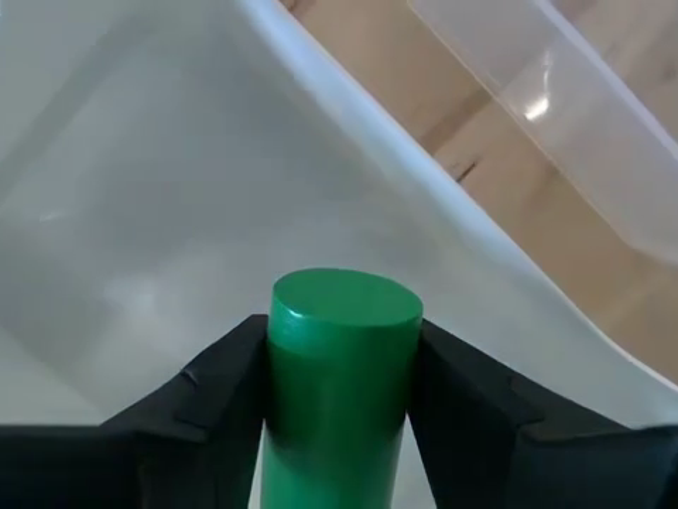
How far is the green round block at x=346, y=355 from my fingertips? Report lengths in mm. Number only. 29
